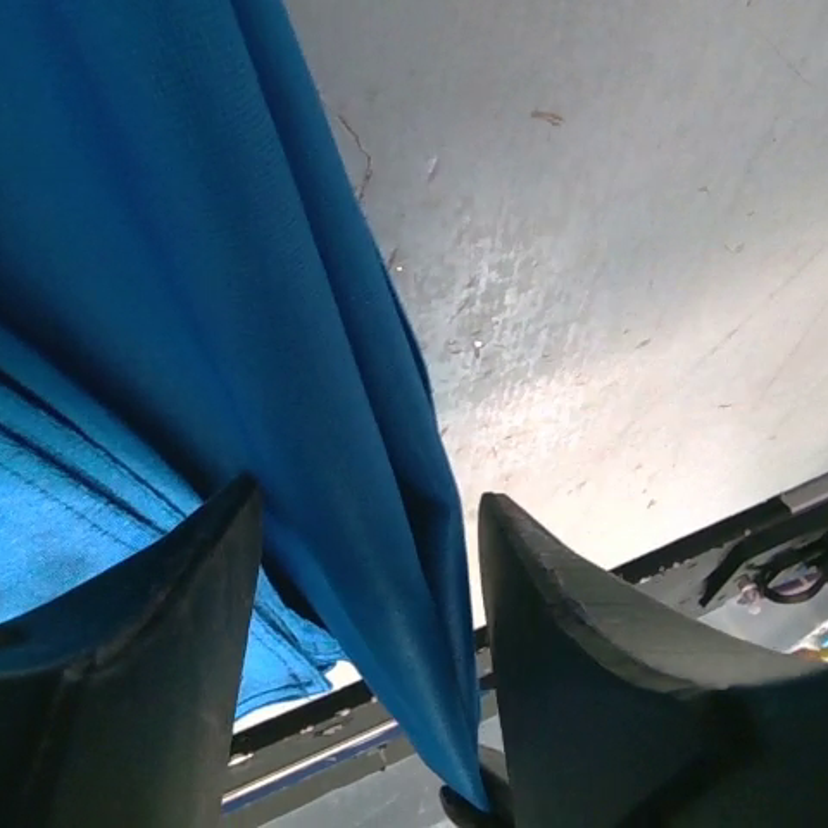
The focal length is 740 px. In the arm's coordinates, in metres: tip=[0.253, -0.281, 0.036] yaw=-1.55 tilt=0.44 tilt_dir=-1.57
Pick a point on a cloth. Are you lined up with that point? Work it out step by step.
Cloth: pixel (75, 147)
Where the gripper would land: (368, 505)
Offset right in the image: about -0.030 m
Offset up in the image: about 0.078 m
Image right, in the arm's axes = (cos(yaw), sin(yaw)) = (cos(-1.55), sin(-1.55)) = (0.021, -1.000)
Image up, in the arm's axes = (-sin(yaw), cos(yaw)) = (1.000, 0.021)
Move = offset right * image right + offset up * image up = -0.030 * (0.021, -1.000) + 0.078 * (1.000, 0.021) = (0.077, 0.032) m
Goal = tip + move = (0.253, -0.281) + (0.077, 0.032) = (0.330, -0.249) m
Length of the move = sqrt(0.077^2 + 0.032^2) = 0.083 m
Lined up (within 0.02 m)? 0.083 >= 0.02, so no
